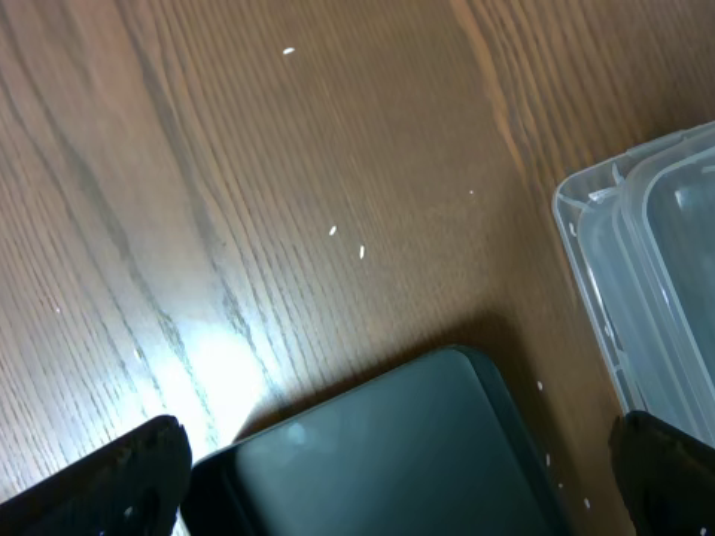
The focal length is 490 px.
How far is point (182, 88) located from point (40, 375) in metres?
0.197

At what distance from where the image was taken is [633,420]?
83 millimetres

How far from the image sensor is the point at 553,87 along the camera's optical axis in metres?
0.285

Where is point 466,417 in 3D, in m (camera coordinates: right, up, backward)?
(0.067, -0.091, -0.289)

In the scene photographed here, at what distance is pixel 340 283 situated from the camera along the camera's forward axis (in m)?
0.297

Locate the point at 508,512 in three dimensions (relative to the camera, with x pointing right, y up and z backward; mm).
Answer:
(93, -150, -288)

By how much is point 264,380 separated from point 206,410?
40 millimetres

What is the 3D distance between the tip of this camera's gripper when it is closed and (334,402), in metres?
0.208

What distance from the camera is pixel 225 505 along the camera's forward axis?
300 mm

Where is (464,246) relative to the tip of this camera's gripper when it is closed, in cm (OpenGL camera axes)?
(5.8, 4.7, -19.5)

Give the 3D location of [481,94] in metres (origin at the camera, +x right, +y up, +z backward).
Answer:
(0.076, 0.106, -0.288)

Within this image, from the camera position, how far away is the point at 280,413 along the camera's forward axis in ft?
0.987

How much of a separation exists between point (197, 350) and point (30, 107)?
180 mm

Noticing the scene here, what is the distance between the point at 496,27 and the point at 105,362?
31.6cm

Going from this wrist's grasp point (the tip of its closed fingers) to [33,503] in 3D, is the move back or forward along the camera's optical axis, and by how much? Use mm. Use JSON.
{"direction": "back", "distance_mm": 29}

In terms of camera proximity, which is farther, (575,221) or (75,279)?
(75,279)

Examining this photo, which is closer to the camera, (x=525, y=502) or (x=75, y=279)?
(x=525, y=502)

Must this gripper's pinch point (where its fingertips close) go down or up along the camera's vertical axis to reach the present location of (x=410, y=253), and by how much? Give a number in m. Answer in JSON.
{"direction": "up", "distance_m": 0.042}

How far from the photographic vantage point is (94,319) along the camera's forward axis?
309 millimetres

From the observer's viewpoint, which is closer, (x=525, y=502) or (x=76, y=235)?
(x=525, y=502)

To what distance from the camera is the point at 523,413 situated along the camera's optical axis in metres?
0.288

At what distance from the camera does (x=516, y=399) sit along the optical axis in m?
0.288

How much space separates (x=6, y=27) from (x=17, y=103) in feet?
0.152

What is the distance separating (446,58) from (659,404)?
0.806 ft

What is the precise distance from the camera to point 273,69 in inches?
11.72
